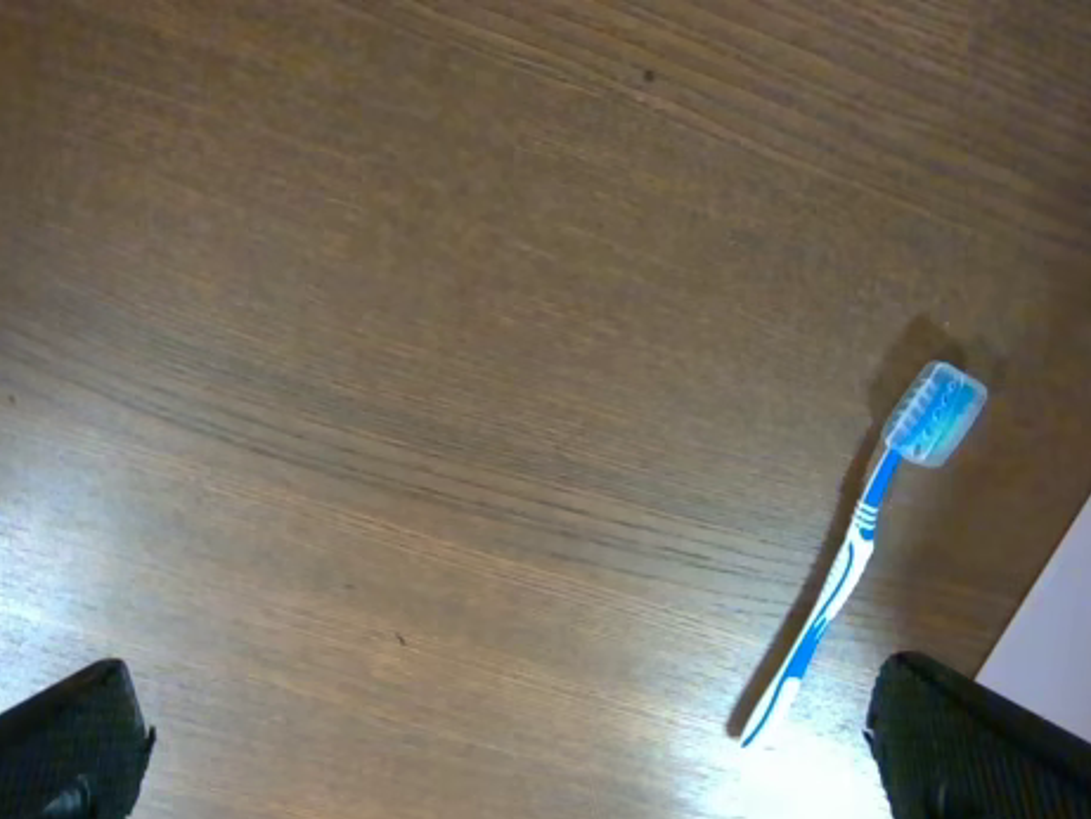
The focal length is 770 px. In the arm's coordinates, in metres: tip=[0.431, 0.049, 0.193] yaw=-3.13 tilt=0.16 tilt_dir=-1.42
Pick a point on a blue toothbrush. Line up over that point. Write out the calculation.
Blue toothbrush: pixel (943, 401)
Spot straight below the gripper: (526, 357)
Error right in the picture ≈ 0.152 m
Error up in the picture ≈ -0.011 m
Picture right, in the arm's axes = (cos(yaw), sin(yaw)) = (cos(-3.13), sin(-3.13)) = (-1.000, -0.012)
Picture up, in the arm's axes = (-sin(yaw), cos(yaw)) = (0.012, -1.000)
Move = error right · picture right + error up · picture up = 0.152 · (-1.000, -0.012) + (-0.011) · (0.012, -1.000) = (-0.152, 0.009) m
Target = tip + move = (0.431, 0.049) + (-0.152, 0.009) = (0.279, 0.058) m
Length of the move = √((-0.152)² + 0.009²) = 0.152 m
Lined up to begin with (within 0.02 m)? 0.152 ≥ 0.02, so no
